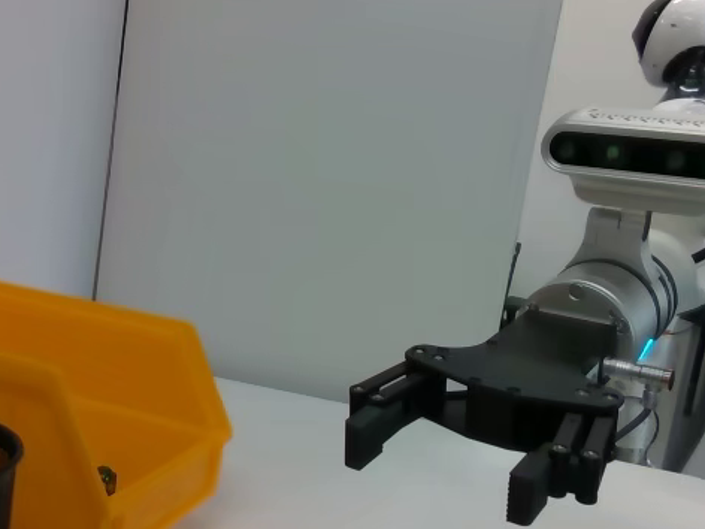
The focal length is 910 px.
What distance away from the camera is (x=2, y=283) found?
566mm

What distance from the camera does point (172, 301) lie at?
91.5 centimetres

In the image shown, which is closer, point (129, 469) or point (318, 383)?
point (129, 469)

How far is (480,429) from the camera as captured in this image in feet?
1.254

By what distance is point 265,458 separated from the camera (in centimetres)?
68.2

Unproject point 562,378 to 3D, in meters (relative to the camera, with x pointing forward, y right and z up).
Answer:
(0.391, 0.089, -0.049)

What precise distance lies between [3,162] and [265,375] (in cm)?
32.6

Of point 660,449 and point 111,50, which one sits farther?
point 660,449

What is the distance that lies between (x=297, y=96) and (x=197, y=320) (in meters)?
0.244

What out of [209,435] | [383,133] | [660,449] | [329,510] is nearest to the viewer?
[209,435]

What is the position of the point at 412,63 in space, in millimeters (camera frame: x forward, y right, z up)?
(843, 55, 184)

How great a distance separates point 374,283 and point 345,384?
10.4 centimetres

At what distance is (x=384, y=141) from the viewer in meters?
0.857

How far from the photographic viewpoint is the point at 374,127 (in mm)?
858

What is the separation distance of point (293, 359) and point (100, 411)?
35.8 centimetres

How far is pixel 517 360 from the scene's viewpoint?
40.7 centimetres

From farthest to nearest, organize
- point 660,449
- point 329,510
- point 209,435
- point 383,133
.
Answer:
point 660,449, point 383,133, point 329,510, point 209,435

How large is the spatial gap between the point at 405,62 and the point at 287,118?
12.3cm

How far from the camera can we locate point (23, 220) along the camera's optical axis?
768 mm

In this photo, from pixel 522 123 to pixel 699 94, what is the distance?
4.376 feet

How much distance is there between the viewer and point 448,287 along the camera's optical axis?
33.85 inches

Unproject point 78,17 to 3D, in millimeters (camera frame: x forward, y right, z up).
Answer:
(801, -241, 218)

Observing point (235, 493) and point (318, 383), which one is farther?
point (318, 383)
